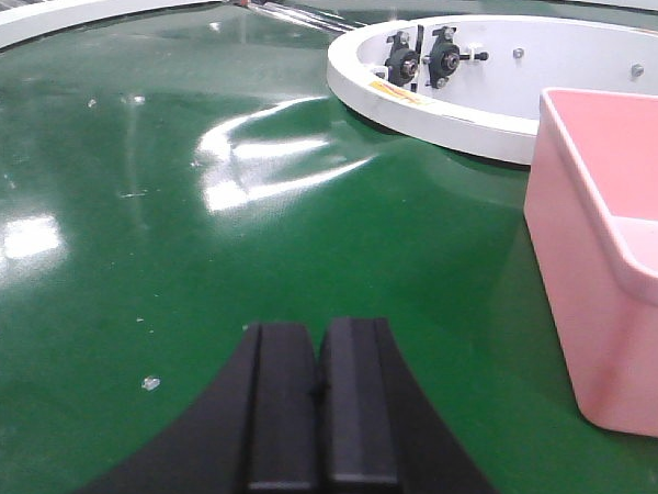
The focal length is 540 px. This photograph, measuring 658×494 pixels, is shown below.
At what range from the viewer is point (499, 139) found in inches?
20.32

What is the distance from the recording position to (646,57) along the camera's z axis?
91.9cm

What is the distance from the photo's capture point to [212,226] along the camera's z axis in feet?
1.378

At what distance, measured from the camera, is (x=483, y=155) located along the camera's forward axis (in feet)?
1.741

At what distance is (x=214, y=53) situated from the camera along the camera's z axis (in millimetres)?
849

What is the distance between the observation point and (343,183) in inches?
19.25

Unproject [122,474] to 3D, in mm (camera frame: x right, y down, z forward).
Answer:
(-27, 30, 72)

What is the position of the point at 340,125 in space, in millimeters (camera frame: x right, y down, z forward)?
(13, -137, 604)

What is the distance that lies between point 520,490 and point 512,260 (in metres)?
0.181

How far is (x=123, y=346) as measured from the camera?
31.0 cm

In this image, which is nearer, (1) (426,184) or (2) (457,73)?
(1) (426,184)

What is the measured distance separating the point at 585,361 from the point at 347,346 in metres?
0.222

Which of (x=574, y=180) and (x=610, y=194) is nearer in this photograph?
(x=574, y=180)

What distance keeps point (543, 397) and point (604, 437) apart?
0.032 m

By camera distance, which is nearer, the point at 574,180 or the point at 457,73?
the point at 574,180

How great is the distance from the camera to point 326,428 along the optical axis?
8.7 centimetres

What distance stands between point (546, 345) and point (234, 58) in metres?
0.672
